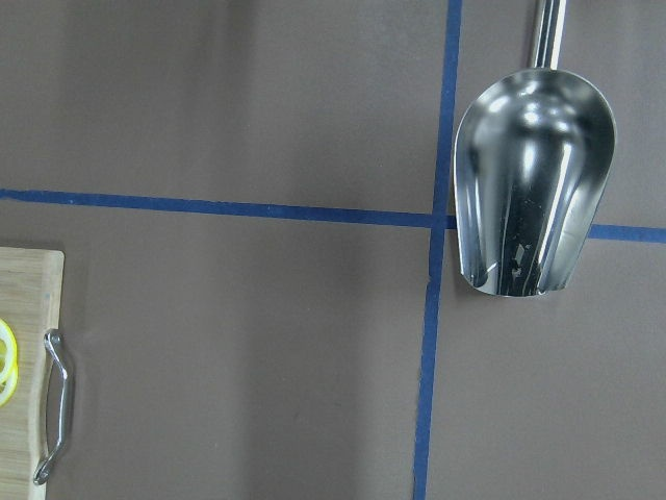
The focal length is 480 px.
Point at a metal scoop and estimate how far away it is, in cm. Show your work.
Position in the image: (535, 140)
Edges: (458, 131), (608, 165)
Size in the image = sqrt((608 - 458)^2 + (165 - 131)^2) = 154 px
Actual size ≈ 9.4 cm
Distance from the camera = focal length * actual size / size in the image = 480 * 9.4 / 154 = 29.3 cm
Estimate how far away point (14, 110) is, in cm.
39.5
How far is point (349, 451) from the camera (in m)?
0.35
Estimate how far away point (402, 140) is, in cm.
35.4
